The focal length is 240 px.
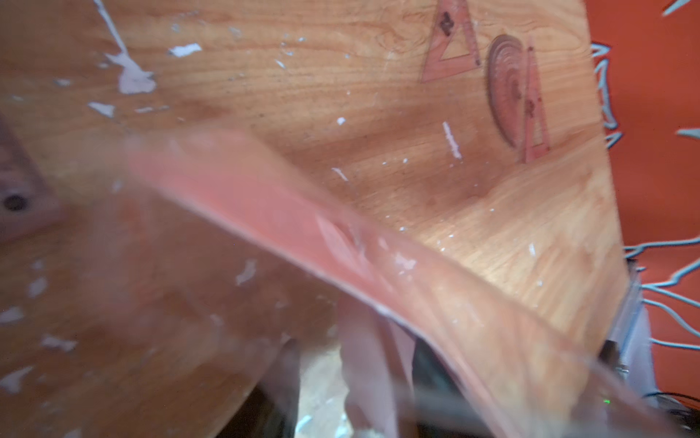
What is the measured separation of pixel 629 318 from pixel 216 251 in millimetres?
604

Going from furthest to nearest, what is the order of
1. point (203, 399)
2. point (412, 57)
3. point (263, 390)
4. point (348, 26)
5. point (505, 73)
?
1. point (505, 73)
2. point (412, 57)
3. point (348, 26)
4. point (203, 399)
5. point (263, 390)

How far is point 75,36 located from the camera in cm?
7.8

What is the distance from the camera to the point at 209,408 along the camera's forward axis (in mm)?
93

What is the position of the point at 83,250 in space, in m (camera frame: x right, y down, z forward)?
(-0.085, 0.011, 0.077)

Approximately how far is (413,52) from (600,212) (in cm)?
37.9

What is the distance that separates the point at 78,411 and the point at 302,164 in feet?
0.352

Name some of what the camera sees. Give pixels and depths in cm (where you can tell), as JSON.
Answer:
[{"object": "protractor", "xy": [507, 91], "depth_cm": 22.5}, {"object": "blurred pink card", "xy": [264, 196]}]

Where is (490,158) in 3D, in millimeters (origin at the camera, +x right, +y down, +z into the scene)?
(115, -42, 205)

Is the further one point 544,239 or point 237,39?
point 544,239

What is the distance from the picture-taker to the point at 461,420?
61 millimetres

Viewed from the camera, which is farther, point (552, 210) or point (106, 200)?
point (552, 210)

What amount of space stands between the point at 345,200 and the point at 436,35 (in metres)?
0.137

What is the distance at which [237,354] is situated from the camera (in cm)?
9.8

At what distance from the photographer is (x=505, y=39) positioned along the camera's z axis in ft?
0.750

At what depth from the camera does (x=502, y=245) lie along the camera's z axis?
20.8 cm

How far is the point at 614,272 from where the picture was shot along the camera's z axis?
1.213 ft

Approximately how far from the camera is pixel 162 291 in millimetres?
87
